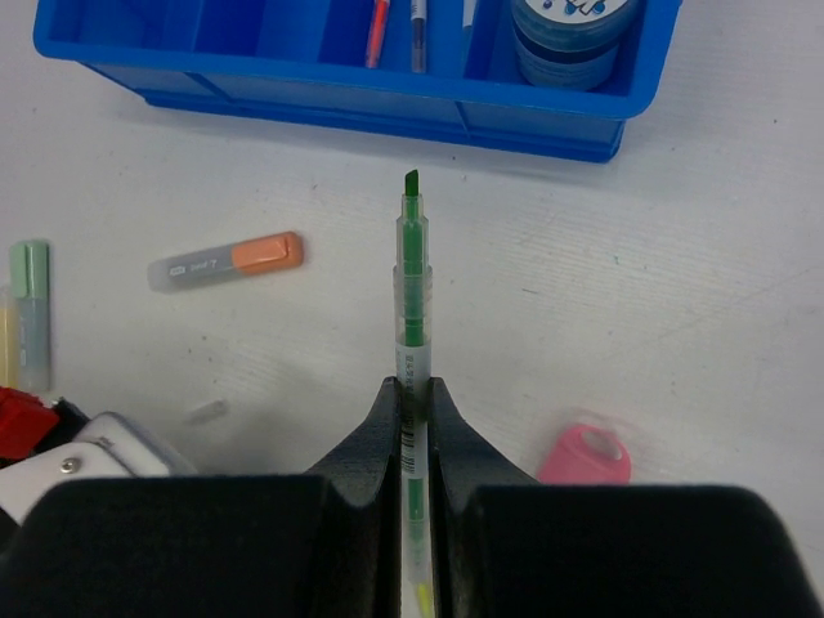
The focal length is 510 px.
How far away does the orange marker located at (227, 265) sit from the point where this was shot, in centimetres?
I'd say 34 cm.
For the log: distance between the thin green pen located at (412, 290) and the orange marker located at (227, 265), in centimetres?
Around 25 cm, point to point.
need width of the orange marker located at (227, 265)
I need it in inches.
Around 1 in, I'd say.
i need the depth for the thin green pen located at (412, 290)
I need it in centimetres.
The camera is 13 cm from the thin green pen located at (412, 290).
